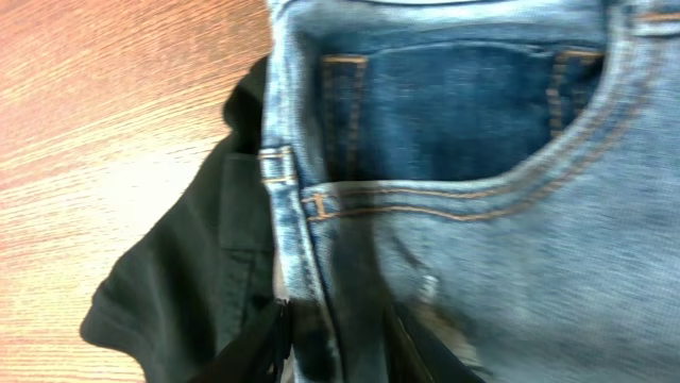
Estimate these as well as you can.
1. Starting from the denim at (x=471, y=142), which way in the image do you go to reach the black garment at (x=185, y=288): up or down?
down
2. If the robot picked up the denim at (x=471, y=142) and set it down at the black garment at (x=185, y=288), would the object move farther from the camera or closer to the camera?
farther
3. Using the black garment at (x=185, y=288) as the anchor, say whether the denim at (x=471, y=142) is right or left of it in the image.
right
